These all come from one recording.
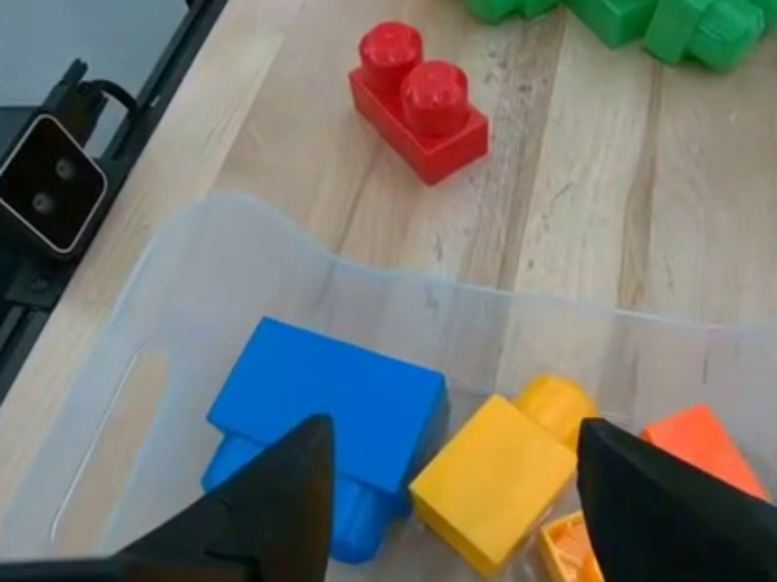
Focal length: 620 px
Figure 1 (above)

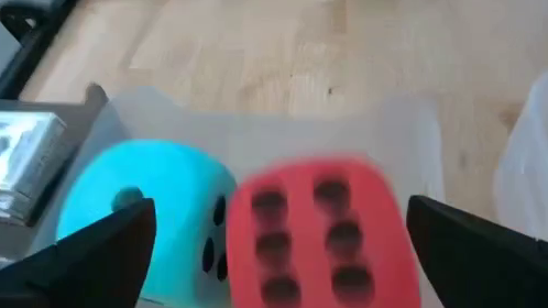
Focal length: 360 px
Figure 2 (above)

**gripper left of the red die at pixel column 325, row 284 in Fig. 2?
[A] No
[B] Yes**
[B] Yes

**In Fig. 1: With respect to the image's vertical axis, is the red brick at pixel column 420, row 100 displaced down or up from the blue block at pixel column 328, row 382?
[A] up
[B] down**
[A] up

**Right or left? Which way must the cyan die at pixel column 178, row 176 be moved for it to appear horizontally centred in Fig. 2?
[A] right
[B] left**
[A] right

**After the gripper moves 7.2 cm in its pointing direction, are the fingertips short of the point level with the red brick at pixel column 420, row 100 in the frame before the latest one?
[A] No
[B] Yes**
[B] Yes

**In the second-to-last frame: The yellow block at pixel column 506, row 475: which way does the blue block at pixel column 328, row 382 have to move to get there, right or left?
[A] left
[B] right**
[B] right

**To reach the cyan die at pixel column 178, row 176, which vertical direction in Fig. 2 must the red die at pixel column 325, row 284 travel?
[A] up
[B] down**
[A] up

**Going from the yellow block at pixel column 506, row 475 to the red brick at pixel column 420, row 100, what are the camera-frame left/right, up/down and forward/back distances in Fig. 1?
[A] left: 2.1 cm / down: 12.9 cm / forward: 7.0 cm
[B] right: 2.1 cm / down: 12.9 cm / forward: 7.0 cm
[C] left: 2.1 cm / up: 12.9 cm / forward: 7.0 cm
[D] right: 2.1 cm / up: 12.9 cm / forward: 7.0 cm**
[C] left: 2.1 cm / up: 12.9 cm / forward: 7.0 cm

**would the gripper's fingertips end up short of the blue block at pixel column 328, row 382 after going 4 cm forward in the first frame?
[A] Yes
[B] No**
[A] Yes

